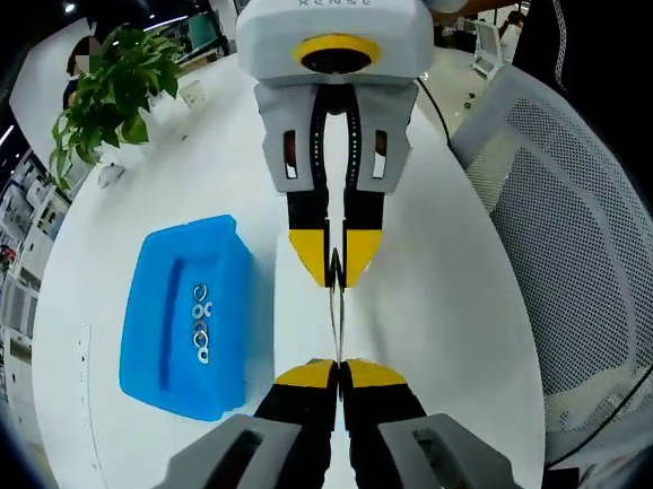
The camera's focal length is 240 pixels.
**Question:** Along the viewing direction, how far away is the point at <350, 386>, in cm? Return JSON.
**Answer:** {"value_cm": 8.1}

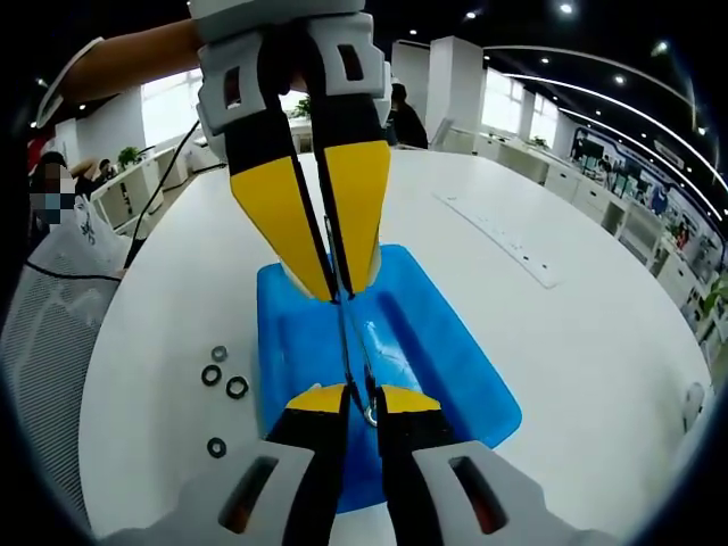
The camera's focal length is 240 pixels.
**Question:** Along the viewing direction, how far away is the point at <312, 172>, in cm? Return JSON.
**Answer:** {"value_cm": 53.5}

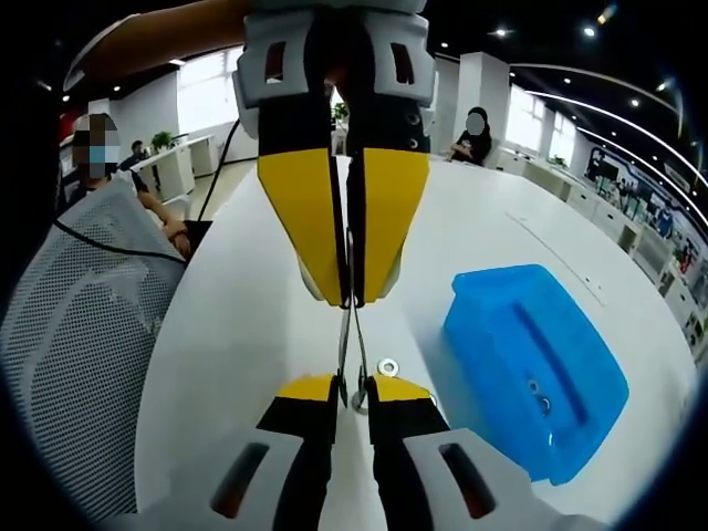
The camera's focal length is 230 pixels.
**Question:** Along the viewing direction, how far away is the point at <544, 209>, in cm? Return JSON.
**Answer:** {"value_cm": 50.4}

